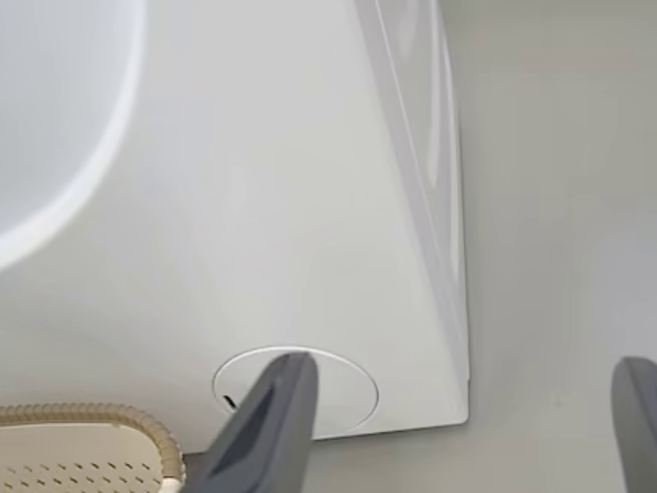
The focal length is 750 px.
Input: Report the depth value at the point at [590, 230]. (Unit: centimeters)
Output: 60.5 cm
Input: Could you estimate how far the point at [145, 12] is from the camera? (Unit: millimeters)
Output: 301 mm
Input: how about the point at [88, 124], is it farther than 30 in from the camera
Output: No
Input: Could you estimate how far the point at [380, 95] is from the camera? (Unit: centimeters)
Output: 31.8 cm
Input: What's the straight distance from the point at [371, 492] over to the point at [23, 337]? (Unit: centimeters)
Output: 23.2 cm
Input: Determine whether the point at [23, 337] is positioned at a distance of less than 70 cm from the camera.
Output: Yes
